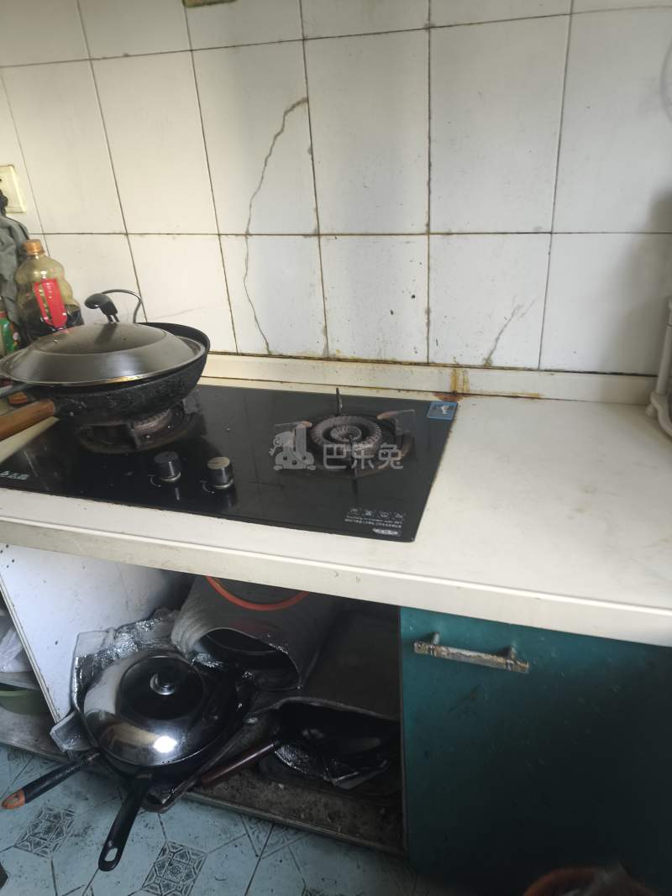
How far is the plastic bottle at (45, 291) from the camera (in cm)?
132.7
